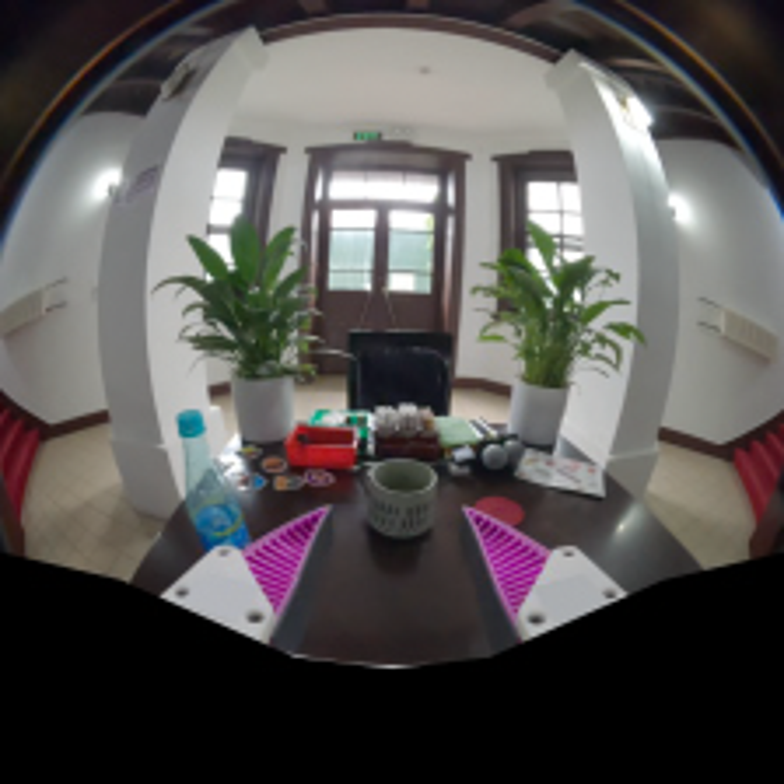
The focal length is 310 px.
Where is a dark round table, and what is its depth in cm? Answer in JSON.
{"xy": [386, 596], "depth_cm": 31.7}
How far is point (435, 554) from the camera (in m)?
0.387
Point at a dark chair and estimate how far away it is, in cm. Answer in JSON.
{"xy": [400, 372], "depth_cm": 113.4}
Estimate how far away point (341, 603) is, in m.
0.303
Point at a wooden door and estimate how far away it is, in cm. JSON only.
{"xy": [379, 246], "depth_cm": 340.9}
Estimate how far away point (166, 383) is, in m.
1.063
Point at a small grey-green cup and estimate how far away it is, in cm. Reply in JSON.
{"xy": [404, 498], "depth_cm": 38.2}
